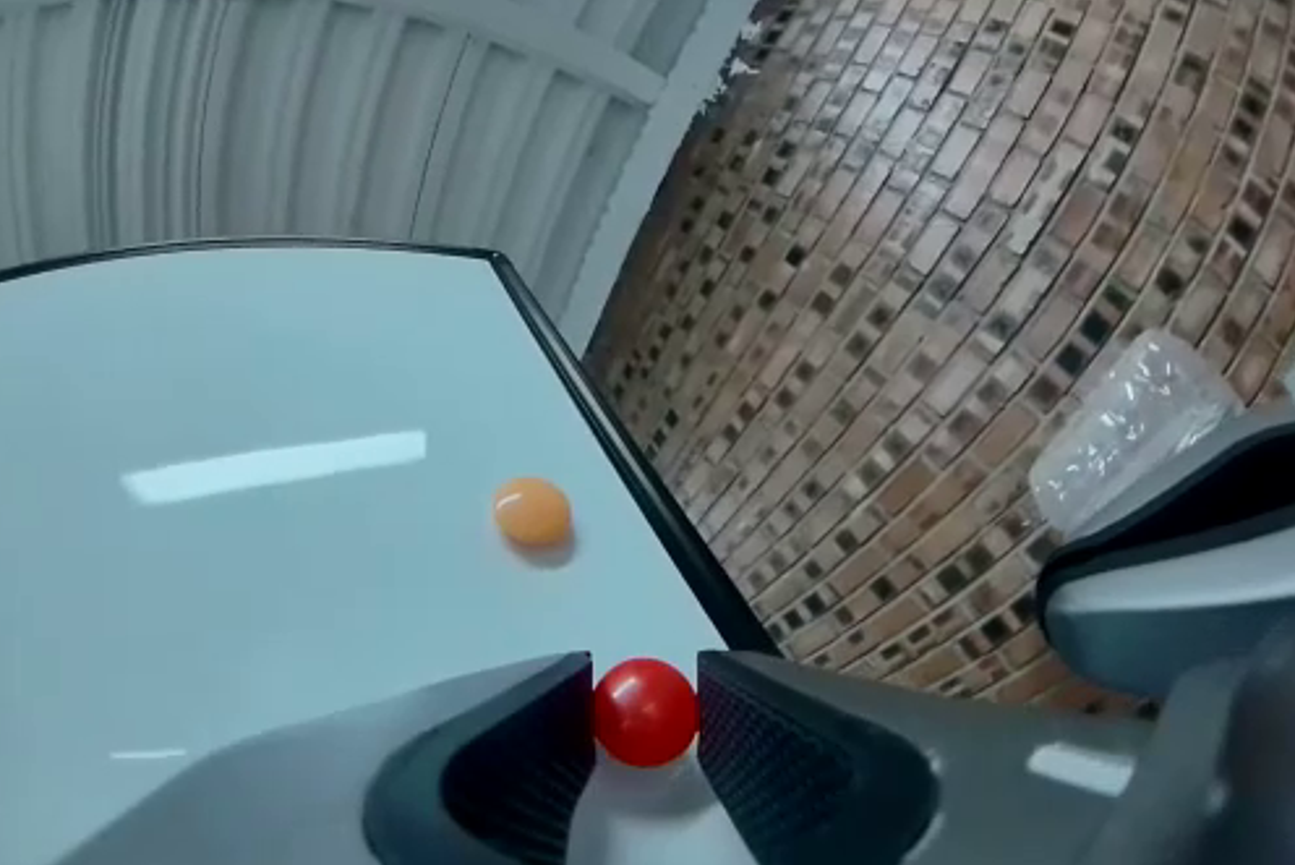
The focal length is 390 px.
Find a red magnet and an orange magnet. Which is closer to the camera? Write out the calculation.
Red magnet: at (646, 722), depth ≈ 9.6 cm
Orange magnet: at (536, 513), depth ≈ 14.2 cm
Comparison: 9.6 < 14.2
Closer to the camera: red magnet
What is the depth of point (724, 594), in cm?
15.4
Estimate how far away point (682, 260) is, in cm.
100.1
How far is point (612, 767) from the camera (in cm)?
9.8
